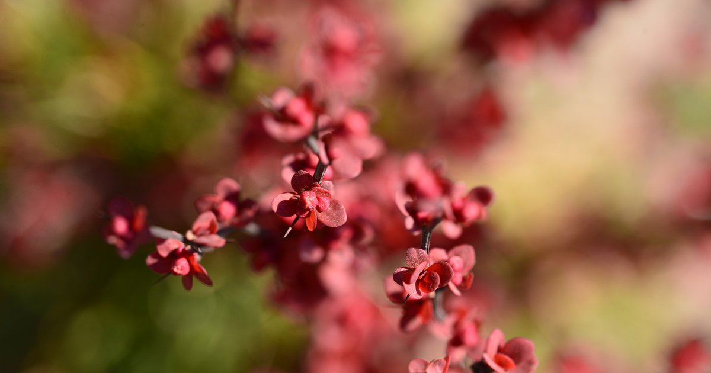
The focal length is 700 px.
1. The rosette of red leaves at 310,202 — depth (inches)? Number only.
7.2
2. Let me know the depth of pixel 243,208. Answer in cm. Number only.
20.0
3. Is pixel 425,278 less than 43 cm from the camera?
yes
